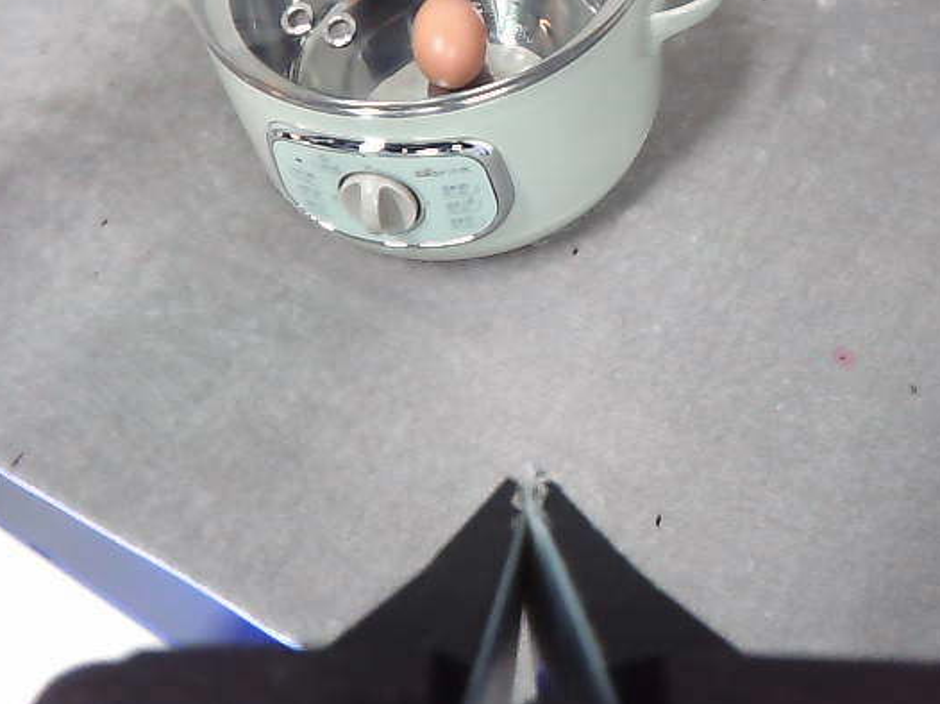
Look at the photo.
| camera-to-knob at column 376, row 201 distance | 38.2 cm |
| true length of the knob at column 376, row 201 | 4.0 cm |
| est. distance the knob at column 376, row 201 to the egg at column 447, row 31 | 12.0 cm |
